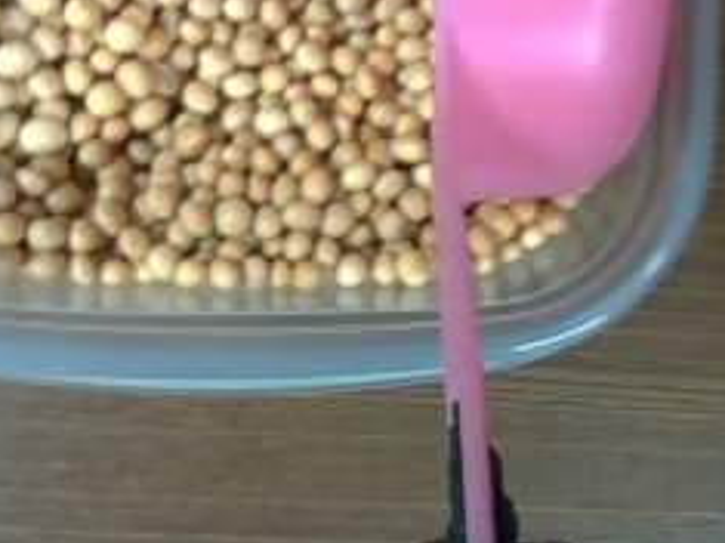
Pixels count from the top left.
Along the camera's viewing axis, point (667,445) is 24.8 cm out.
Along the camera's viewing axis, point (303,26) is 20.2 cm out.
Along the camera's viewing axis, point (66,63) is 19.4 cm out.
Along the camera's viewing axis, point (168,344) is 16.9 cm out.
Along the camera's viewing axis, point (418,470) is 24.5 cm out.
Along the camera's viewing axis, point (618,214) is 17.9 cm out.
